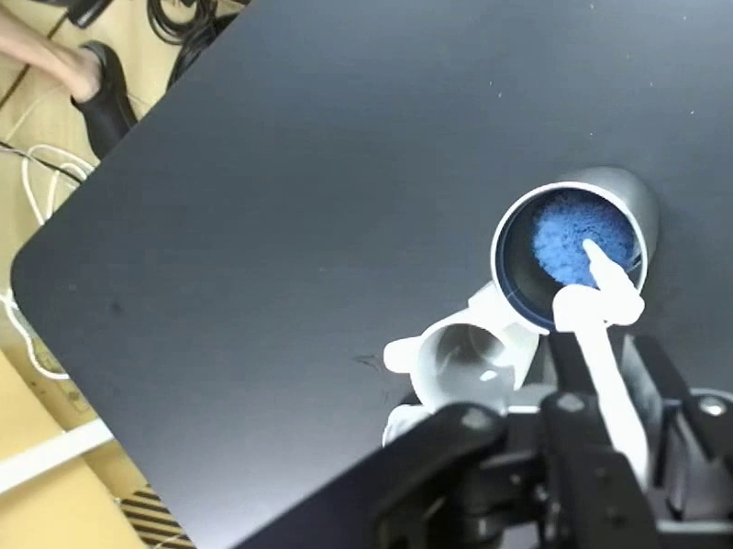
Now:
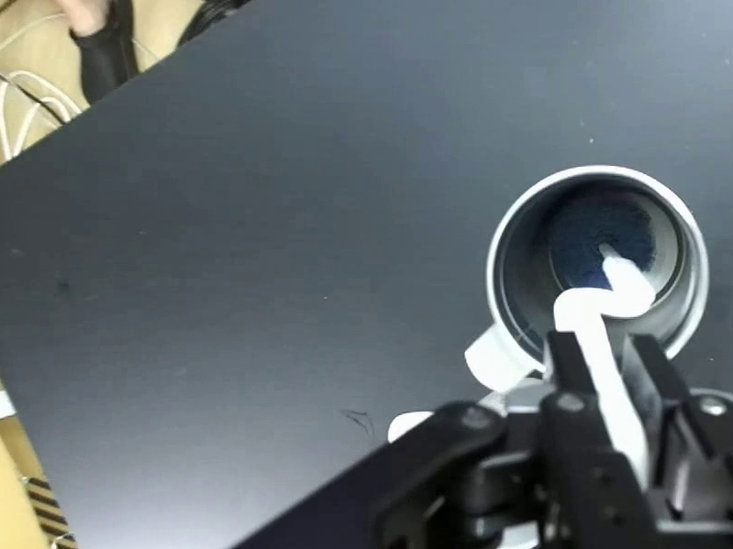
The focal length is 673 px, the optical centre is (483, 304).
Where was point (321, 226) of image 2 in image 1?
[306, 214]
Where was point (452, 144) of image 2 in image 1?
[394, 124]
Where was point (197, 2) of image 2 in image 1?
[176, 48]
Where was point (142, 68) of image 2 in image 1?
[140, 116]
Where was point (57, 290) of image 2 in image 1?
[111, 312]
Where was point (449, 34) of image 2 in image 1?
[372, 36]
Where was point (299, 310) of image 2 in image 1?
[303, 285]
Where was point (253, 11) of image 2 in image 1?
[216, 51]
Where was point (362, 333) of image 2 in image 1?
[357, 293]
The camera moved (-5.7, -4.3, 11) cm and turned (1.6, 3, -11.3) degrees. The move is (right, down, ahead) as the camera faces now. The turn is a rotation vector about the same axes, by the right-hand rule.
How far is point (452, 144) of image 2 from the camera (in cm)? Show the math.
Match in image 1: (394, 124)
Lens distortion: small
Corrected for the turn = (394, 124) rotated by (-1.6, -3, 11.3) degrees = (394, 125)
Disparity in x = 394 - 452 = -58 px
Pixels from centre = 394 - 483 = -89 px
Depth = (focal length × move right - pixels from centre × move ahead) / disparity = (673 × (-5.7) - (-89) × 11) / (-58) = (-3836.1 - (-979)) / (-58) = -2857.1 / (-58) = 49.3 cm
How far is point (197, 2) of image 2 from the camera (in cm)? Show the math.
Match in image 1: (176, 48)
Lens distortion: small
Corrected for the turn = (176, 48) rotated by (-1.6, -3, 11.3) degrees = (192, 4)
Disparity in x = 192 - 197 = -5 px, too small to triangulate
Depth ≈ 141.7 cm
